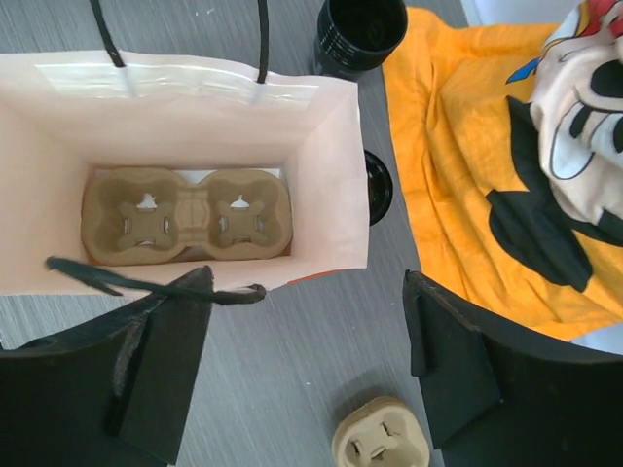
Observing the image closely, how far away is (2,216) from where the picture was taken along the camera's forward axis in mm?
235

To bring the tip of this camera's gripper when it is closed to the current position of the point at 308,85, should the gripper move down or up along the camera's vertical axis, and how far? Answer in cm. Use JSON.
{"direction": "up", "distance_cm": 10.5}

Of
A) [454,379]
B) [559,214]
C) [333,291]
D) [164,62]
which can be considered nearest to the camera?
[454,379]

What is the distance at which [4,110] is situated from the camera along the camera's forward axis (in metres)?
0.221

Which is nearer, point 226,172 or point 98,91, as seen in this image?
point 98,91

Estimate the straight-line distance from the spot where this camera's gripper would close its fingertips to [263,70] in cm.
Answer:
13.3

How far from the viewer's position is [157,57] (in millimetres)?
205

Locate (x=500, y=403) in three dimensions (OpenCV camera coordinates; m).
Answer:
(0.035, 0.032, 0.071)

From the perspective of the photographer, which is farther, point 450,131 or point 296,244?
point 450,131

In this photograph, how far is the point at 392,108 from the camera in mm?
527

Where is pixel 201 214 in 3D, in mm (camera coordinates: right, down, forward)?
(-121, -20, 410)

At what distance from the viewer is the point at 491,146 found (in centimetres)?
40.9

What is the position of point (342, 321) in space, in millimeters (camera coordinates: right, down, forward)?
(38, 116, 497)

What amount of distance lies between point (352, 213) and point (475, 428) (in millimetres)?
169

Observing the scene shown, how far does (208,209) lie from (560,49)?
0.376 metres

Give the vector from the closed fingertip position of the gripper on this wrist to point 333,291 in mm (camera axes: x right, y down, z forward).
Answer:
(29, 58, 347)

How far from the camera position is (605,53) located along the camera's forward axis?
309 mm

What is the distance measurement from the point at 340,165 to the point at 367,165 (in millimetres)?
172

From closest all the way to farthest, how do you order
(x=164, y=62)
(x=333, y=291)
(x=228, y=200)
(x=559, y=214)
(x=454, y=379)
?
(x=454, y=379)
(x=164, y=62)
(x=559, y=214)
(x=228, y=200)
(x=333, y=291)

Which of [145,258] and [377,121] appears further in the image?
[377,121]

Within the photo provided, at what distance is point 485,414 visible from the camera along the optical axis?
7.7 centimetres

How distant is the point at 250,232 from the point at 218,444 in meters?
0.256

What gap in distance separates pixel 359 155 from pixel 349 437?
13.36 inches

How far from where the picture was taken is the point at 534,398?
6.0 cm

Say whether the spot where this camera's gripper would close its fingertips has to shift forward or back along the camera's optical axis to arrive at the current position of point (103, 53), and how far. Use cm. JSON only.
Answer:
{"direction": "forward", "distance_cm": 4.7}

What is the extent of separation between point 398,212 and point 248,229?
0.679 ft

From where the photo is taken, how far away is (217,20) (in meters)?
0.472
